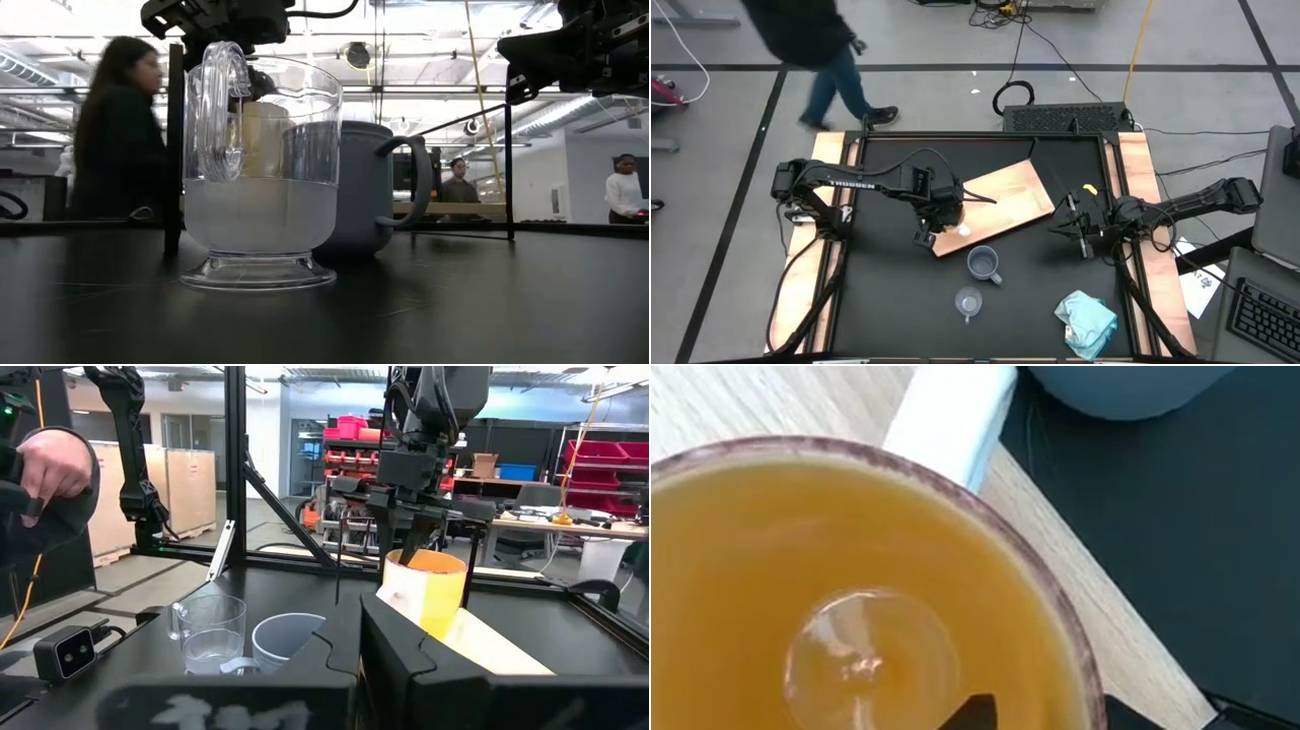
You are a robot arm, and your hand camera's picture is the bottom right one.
How far is the orange mug near [752, 651] displaced sideways from the gripper fingers? Report lengths in millimeters. No need to be exact. Tell me briefly.
67 millimeters left, roughly.

Ignoring left-right and up-down, how far ahead of the fingers along the gripper's axis is the orange mug near [752, 651]? Report lengths in millimeters. No need to be exact. Tell me briefly.
Approx. 42 millimeters.

